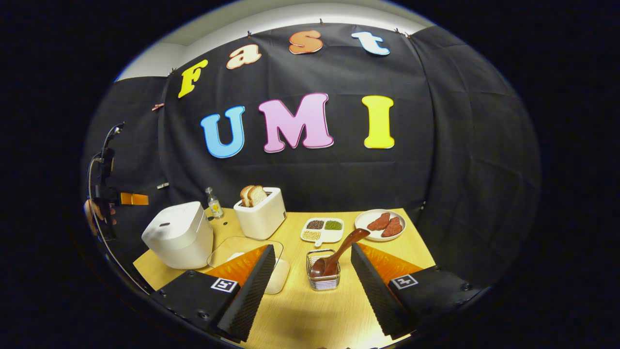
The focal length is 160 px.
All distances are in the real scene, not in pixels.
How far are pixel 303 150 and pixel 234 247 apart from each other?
0.573m

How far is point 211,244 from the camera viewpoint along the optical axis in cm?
44.8

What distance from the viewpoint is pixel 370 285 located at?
7.8 cm

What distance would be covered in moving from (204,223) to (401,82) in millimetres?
1190

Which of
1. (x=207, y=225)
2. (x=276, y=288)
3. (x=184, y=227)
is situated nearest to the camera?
(x=276, y=288)

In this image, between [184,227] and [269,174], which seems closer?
[184,227]

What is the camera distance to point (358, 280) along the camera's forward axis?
31.0 centimetres

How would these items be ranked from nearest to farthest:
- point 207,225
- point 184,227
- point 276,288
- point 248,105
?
point 276,288 → point 184,227 → point 207,225 → point 248,105

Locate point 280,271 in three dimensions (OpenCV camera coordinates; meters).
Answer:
(-0.084, 0.285, 0.344)

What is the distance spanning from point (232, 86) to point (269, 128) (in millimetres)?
386

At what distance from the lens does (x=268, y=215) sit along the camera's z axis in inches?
22.26

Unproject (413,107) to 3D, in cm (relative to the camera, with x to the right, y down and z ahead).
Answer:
(54.5, -43.0, 60.3)

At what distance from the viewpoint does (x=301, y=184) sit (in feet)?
2.628

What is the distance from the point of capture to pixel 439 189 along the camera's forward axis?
2.082ft

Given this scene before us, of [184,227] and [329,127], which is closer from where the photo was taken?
[184,227]

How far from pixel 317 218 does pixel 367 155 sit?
417 millimetres

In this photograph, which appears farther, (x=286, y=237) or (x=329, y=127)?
(x=329, y=127)

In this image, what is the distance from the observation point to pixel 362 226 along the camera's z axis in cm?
56.3

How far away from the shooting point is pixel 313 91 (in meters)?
0.640

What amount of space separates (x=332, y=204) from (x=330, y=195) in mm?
60

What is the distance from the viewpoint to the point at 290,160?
76.5cm

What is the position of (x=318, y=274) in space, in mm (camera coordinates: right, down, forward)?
(16, 246, 286)

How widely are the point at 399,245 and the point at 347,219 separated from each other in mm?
268
